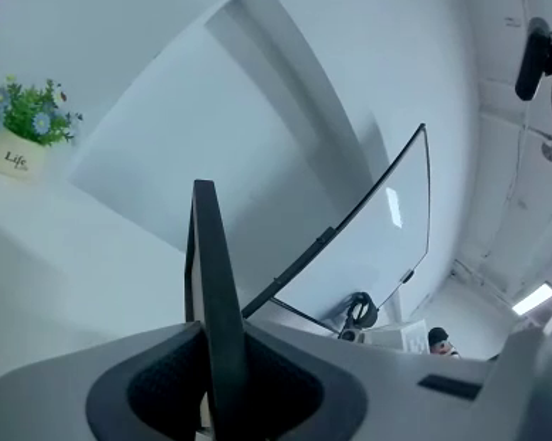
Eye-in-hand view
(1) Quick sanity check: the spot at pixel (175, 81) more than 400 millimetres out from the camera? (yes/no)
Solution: Yes.
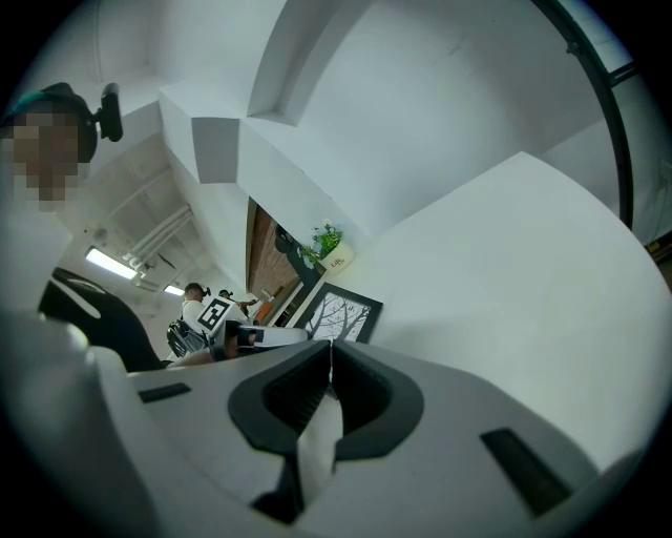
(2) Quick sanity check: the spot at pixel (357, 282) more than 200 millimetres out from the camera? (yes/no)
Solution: Yes.
